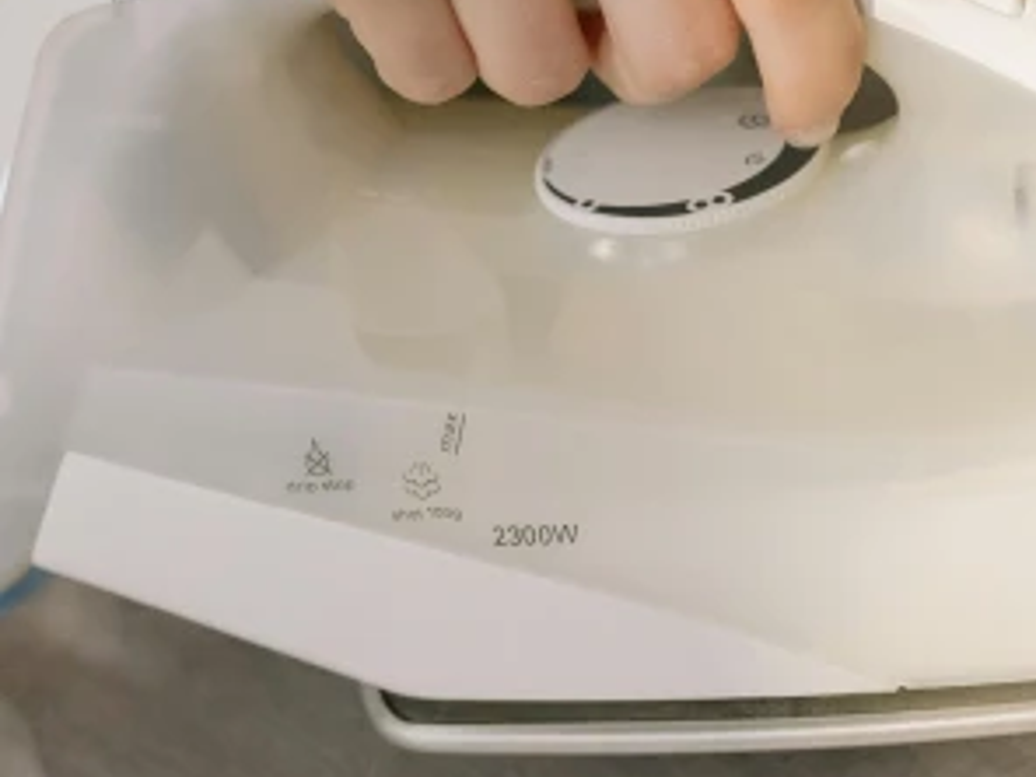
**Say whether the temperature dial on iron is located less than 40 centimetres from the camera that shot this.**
No.

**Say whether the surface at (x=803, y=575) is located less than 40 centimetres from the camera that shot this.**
No.

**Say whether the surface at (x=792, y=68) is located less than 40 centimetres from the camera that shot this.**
No.

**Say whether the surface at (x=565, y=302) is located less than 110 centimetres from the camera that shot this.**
Yes.

